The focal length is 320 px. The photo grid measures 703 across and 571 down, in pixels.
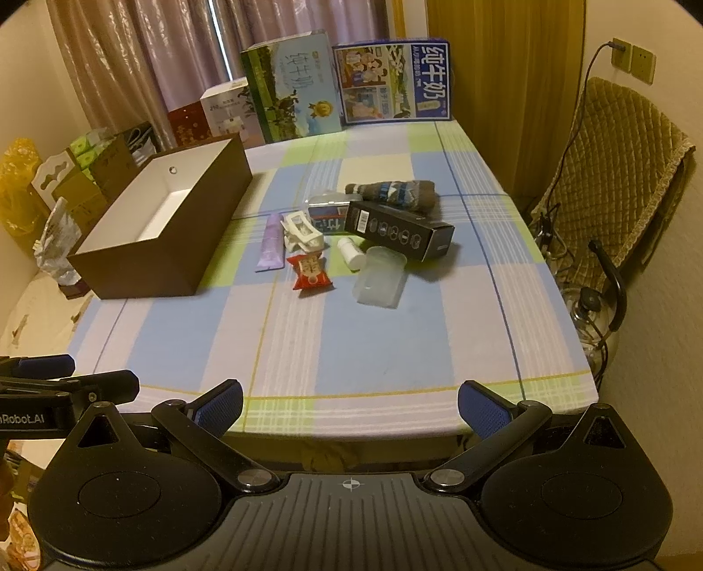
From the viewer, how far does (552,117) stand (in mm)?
788

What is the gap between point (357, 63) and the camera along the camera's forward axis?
2.102 ft

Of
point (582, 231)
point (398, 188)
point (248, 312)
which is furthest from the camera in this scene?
point (582, 231)

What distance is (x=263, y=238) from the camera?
21.04 inches

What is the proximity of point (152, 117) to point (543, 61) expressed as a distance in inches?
73.65

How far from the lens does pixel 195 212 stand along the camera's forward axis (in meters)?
0.46

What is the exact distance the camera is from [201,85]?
1.36 m

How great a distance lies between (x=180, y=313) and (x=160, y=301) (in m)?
0.06

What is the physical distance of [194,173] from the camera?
657mm

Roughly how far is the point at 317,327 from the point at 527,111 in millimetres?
946

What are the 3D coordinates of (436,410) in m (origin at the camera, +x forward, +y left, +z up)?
(0.314, -0.087, -0.108)

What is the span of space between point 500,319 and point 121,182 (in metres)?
1.59

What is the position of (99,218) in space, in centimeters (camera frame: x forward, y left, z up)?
(48.2, 48.6, 16.6)

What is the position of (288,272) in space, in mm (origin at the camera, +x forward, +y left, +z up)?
(468, 90, 46)

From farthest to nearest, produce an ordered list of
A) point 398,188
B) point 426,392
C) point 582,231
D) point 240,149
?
point 582,231
point 240,149
point 398,188
point 426,392

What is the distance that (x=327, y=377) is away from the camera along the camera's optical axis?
0.35 meters

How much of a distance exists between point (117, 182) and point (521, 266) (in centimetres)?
157.6

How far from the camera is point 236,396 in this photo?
11.7 centimetres

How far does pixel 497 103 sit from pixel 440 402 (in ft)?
2.96

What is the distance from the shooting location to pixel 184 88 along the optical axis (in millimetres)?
1340

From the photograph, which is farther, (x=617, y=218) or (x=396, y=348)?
(x=617, y=218)

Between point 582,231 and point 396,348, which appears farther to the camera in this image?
point 582,231

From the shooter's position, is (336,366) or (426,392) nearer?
(426,392)
